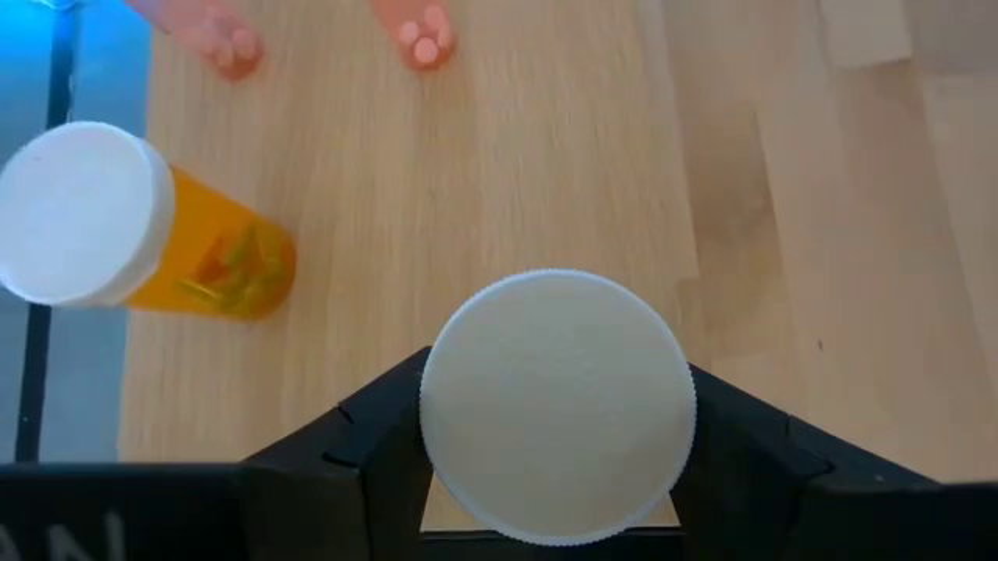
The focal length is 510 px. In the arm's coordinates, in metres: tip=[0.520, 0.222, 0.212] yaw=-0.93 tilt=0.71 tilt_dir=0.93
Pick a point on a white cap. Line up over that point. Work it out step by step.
White cap: at (557, 407)
Spot straight below the gripper: (549, 374)
Error right in the image ≈ 0.004 m
Error up in the image ≈ -0.009 m
Image right, in the arm's axes = (cos(yaw), sin(yaw)) = (cos(-0.93), sin(-0.93)) = (0.598, -0.802)
Image up, in the arm's axes = (-sin(yaw), cos(yaw)) = (0.802, 0.598)
Move = error right × image right + error up × image up = 0.004 × (0.598, -0.802) + (-0.009) × (0.802, 0.598) = (-0.005, -0.009) m
Target = tip + move = (0.520, 0.222) + (-0.005, -0.009) = (0.515, 0.213) m
Length of the move = √((-0.005)² + (-0.009)²) = 0.010 m
Lined up to begin with (within 0.02 m)? 0.010 < 0.02, so yes
